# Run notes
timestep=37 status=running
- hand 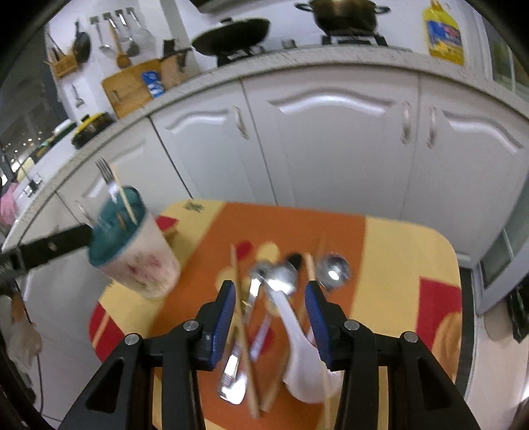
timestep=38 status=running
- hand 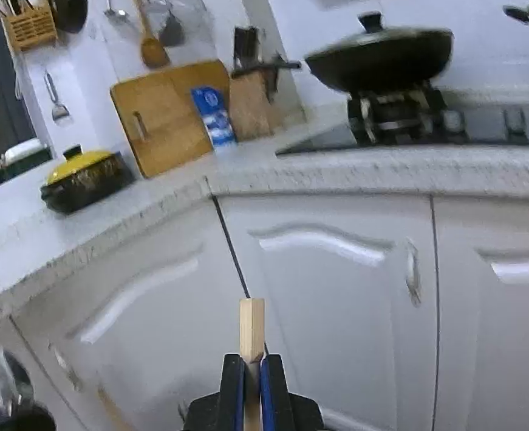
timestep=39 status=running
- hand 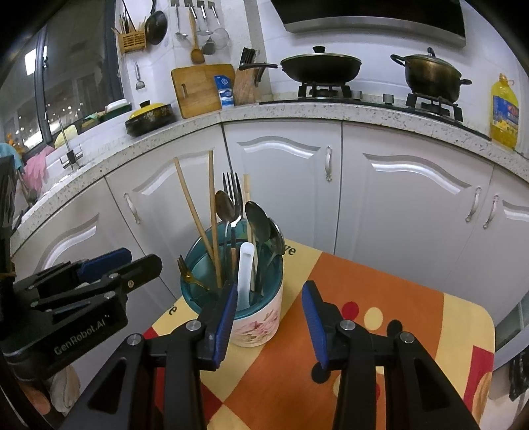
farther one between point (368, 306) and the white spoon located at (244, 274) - Point (368, 306)
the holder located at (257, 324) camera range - 20.7 cm
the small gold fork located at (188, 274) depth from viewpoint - 22.6 cm
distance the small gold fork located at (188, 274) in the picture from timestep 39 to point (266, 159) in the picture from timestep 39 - 55.9 cm
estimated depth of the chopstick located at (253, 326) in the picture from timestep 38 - 12.4 cm
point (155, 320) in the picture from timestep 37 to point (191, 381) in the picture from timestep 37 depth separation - 20.6 cm
